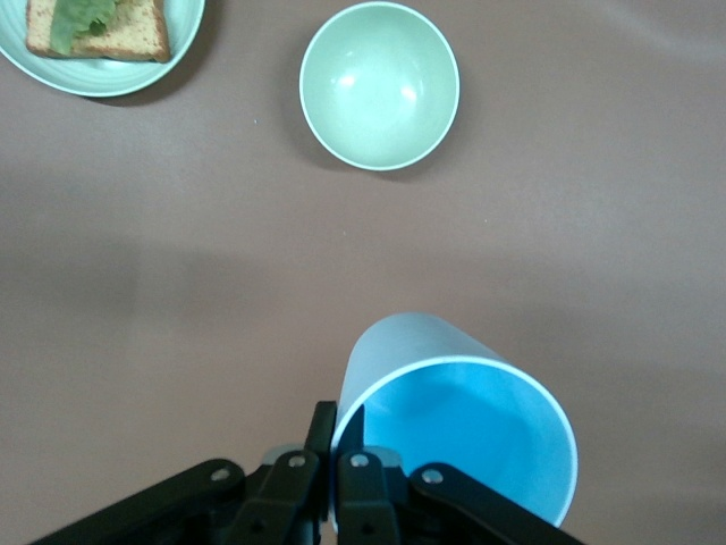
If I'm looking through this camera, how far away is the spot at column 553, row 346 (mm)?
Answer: approximately 474 mm
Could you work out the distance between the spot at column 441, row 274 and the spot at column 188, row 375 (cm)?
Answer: approximately 28.2 cm
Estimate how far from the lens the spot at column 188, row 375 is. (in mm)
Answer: approximately 456 mm
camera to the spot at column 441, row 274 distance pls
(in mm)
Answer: approximately 452 mm
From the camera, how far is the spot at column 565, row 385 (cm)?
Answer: approximately 48.3 cm
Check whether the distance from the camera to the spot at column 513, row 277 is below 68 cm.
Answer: yes
